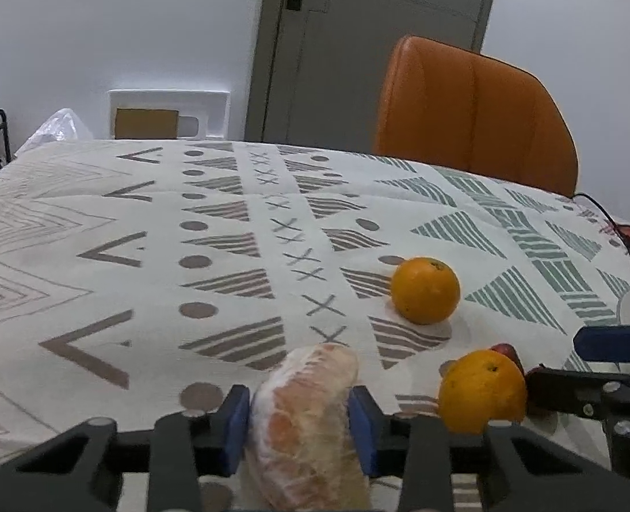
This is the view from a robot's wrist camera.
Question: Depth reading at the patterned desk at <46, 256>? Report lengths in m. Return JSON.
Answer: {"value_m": 0.221}

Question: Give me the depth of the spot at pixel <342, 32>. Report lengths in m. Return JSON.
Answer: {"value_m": 1.446}

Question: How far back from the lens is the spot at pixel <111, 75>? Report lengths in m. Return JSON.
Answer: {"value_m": 1.366}

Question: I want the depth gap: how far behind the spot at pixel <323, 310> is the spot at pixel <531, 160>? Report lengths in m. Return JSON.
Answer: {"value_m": 0.548}

